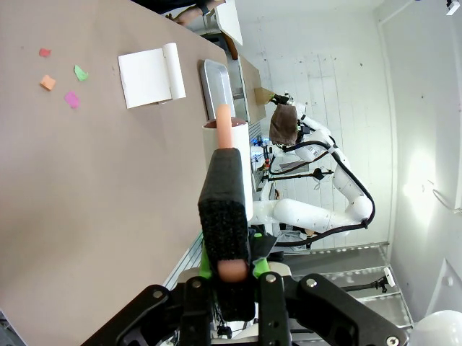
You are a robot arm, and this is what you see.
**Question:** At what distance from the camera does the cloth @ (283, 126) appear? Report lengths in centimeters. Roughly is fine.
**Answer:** 100 cm

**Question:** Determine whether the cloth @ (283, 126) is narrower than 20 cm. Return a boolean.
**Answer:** true

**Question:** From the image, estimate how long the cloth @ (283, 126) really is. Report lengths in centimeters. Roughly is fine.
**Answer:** 16 cm

